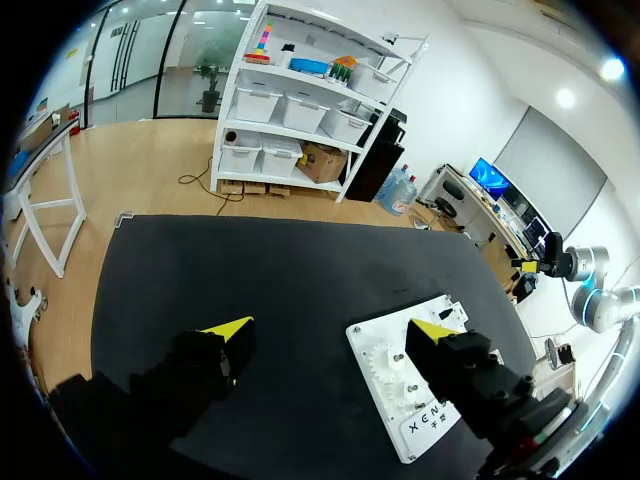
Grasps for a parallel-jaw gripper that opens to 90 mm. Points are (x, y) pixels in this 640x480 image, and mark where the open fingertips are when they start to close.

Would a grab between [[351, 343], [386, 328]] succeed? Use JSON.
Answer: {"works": false, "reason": "misses"}

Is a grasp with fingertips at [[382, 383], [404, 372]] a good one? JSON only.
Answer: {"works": true}

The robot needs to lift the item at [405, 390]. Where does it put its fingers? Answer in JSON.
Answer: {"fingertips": [[381, 388], [405, 372]]}

